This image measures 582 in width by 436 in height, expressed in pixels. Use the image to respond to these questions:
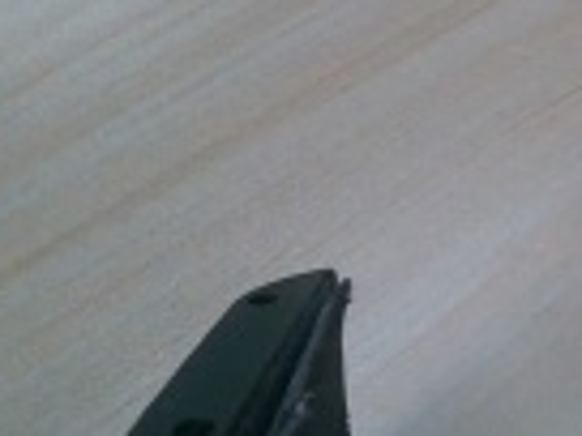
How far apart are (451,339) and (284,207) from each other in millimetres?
36

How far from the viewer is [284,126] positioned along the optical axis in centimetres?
16.7

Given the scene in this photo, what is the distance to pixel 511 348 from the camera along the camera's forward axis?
0.144 m

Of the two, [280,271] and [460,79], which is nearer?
[280,271]

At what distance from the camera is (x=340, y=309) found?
98 mm

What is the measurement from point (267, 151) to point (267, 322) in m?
0.080

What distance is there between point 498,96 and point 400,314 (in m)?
0.049

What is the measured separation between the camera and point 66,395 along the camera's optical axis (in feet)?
0.465

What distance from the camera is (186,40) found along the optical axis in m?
0.177

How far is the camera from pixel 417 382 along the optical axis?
14.2 centimetres

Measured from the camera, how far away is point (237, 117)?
168 mm

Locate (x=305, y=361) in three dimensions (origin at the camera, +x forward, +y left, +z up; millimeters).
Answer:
(86, -2, -13)

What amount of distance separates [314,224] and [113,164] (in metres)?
0.034

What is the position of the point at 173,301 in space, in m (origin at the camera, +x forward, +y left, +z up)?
(0.150, 0.017, -0.013)

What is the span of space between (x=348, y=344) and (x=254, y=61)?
5.7 cm

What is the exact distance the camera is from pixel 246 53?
175 millimetres

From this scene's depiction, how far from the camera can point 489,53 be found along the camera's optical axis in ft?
0.580

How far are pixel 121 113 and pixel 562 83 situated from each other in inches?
3.13

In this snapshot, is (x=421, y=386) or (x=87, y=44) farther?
(x=87, y=44)

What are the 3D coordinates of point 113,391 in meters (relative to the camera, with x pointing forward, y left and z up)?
(0.142, 0.025, -0.025)

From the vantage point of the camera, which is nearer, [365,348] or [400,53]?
[365,348]
